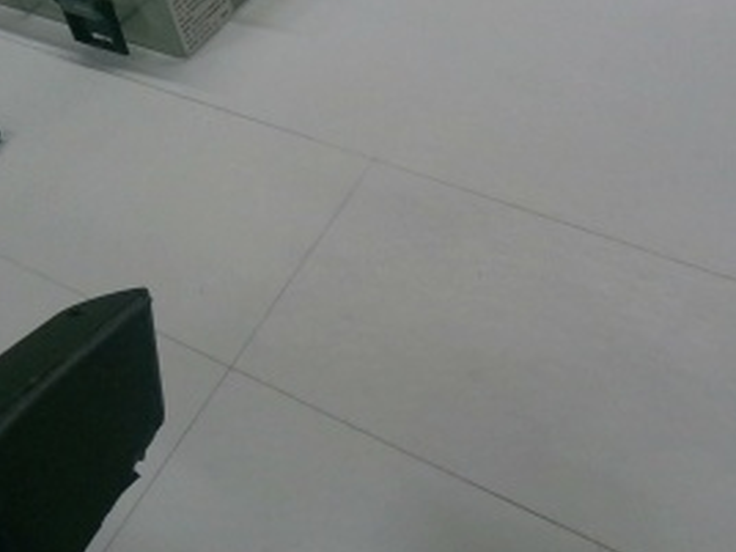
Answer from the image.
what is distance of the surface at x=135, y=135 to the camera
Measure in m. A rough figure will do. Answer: Around 0.24 m.
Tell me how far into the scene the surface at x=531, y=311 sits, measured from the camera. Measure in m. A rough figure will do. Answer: Around 0.18 m.
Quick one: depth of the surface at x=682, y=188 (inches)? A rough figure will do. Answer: Around 8 in.
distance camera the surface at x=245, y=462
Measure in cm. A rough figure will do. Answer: Around 17 cm.
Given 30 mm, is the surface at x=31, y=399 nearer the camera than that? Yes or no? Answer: No.
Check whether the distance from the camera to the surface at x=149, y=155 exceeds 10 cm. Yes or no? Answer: Yes.
